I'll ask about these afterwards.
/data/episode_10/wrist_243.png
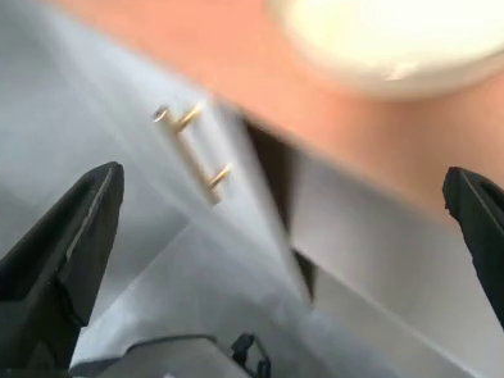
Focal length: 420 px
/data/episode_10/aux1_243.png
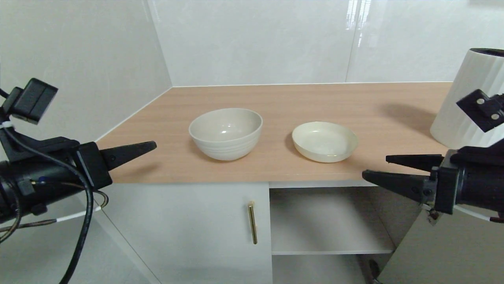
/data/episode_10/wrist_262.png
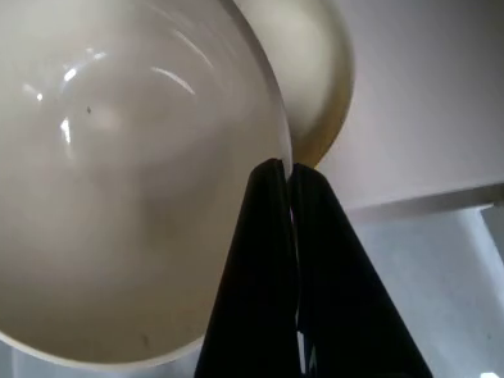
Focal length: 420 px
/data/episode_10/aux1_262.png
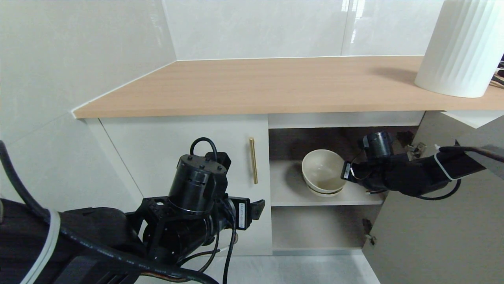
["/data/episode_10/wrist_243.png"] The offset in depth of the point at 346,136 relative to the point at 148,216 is -79.3 cm.
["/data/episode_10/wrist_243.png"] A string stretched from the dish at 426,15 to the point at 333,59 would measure 5.8 cm.
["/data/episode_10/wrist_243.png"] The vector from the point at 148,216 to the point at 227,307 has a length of 28.7 cm.
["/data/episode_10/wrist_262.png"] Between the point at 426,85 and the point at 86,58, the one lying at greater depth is the point at 426,85.
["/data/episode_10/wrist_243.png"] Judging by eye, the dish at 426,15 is 22.3 cm from the camera.
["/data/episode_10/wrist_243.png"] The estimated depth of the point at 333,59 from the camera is 21.7 cm.
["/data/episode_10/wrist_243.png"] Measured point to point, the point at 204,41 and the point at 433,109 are 15.1 cm apart.
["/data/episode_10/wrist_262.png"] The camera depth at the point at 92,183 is 20.1 cm.
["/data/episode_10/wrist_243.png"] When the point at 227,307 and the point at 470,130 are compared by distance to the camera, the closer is the point at 470,130.
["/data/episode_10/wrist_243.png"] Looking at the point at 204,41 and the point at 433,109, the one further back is the point at 204,41.
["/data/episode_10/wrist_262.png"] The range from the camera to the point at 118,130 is 19.4 cm.
